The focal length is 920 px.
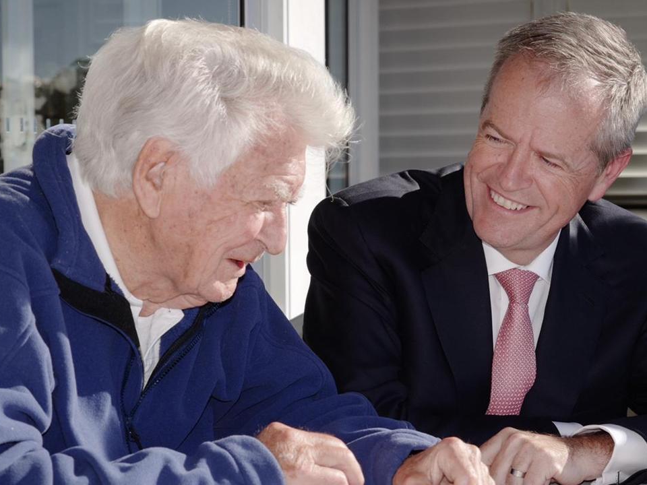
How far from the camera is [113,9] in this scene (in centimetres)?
239

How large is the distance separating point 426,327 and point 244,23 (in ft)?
5.31

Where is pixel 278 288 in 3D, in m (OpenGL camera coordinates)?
(-0.16, -0.16, -3.21)

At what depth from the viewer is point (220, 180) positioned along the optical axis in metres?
1.20

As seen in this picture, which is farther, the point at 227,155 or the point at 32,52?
the point at 32,52

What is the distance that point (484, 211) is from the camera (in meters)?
1.82

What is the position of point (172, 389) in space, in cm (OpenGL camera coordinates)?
(-23, -22, -138)

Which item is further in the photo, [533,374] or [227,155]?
[533,374]

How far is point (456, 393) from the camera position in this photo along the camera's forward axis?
1822 millimetres

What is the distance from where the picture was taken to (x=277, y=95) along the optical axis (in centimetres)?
121

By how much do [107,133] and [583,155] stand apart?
38.8 inches

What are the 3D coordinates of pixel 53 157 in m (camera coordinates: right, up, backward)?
(-0.37, 0.12, -1.25)

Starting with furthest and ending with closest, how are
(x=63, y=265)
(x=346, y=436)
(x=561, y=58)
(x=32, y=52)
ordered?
(x=32, y=52) > (x=561, y=58) > (x=346, y=436) > (x=63, y=265)

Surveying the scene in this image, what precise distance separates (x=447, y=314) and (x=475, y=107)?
2.94 meters

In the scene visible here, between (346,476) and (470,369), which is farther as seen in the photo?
(470,369)

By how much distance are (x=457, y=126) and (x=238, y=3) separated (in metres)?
1.86

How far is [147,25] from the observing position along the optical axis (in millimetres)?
1223

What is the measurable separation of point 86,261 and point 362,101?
353 centimetres

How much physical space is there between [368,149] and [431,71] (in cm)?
51

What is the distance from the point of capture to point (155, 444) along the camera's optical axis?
53.7 inches

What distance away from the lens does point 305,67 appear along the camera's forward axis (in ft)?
4.13

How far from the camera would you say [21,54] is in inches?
79.6

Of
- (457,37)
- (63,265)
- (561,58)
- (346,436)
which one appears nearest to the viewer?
(63,265)
